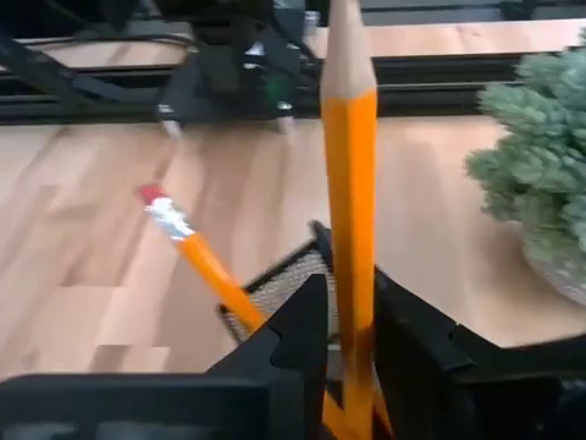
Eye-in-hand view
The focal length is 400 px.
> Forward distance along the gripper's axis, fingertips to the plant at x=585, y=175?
6.0 centimeters
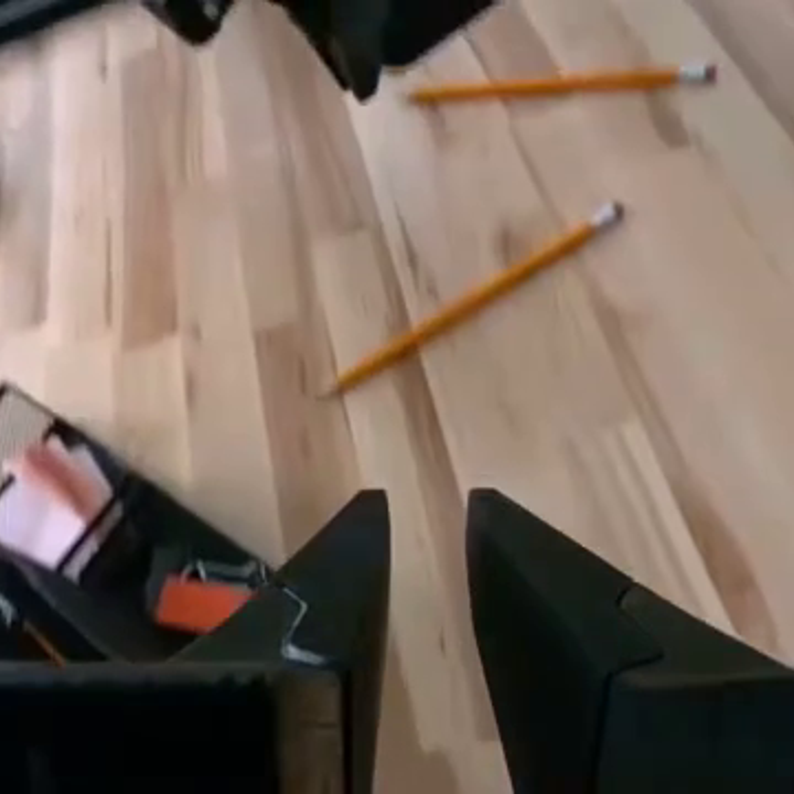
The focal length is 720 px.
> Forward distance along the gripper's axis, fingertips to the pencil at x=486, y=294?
28.5 centimeters
